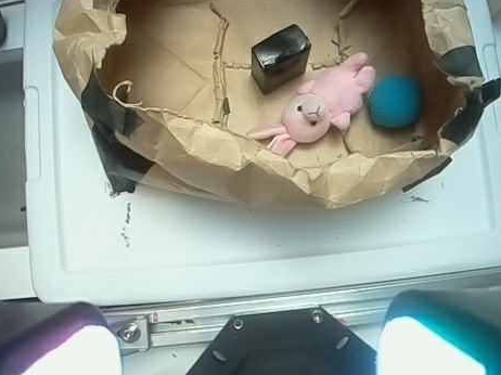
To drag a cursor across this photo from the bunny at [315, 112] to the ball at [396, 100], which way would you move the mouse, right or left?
right

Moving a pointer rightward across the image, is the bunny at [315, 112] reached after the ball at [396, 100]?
no

